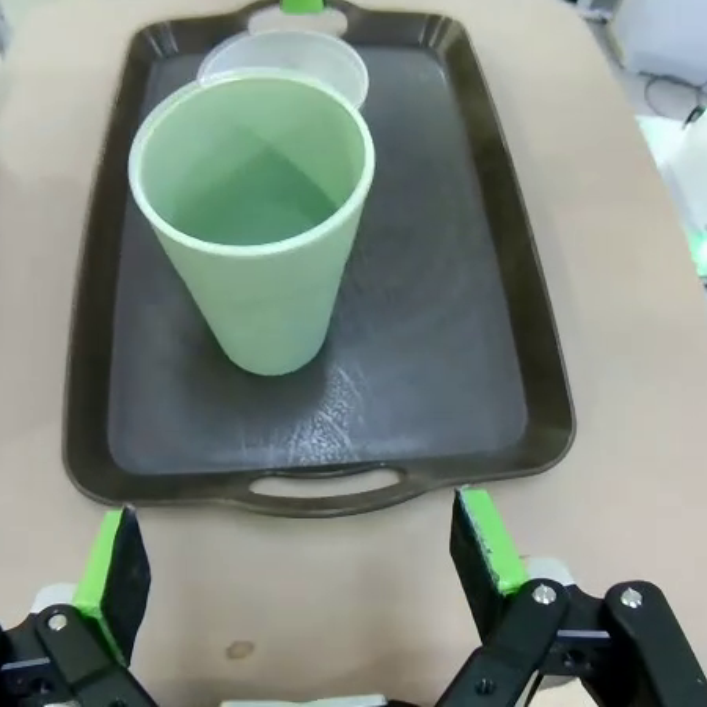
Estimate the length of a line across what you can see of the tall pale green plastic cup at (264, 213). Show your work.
True span ≈ 8.2 cm
Edge pixels: (175, 266), (373, 149)
Span in the image = √((373 − 175)² + (266 − 149)²) = 230 px
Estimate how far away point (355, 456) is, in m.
0.317
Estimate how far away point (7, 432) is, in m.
0.310
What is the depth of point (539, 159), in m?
0.420
